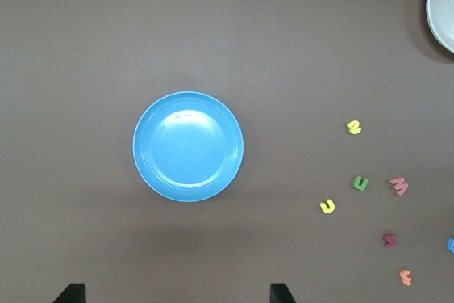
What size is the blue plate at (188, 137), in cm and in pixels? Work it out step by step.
Real size ~ 19.7 cm
Edges: (188, 91), (188, 201)
Size in pixels = 201 - 91 = 110 px
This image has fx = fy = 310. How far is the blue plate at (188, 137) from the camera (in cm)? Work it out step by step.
Depth = focal length * real size / size in pixels = 310 * 19.7 / 110 = 55.5 cm
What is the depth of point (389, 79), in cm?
56.8
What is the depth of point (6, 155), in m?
0.583
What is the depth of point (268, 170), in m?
0.589
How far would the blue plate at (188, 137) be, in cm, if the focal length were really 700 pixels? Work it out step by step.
Depth = focal length * real size / size in pixels = 700 * 19.7 / 110 = 125.4 cm
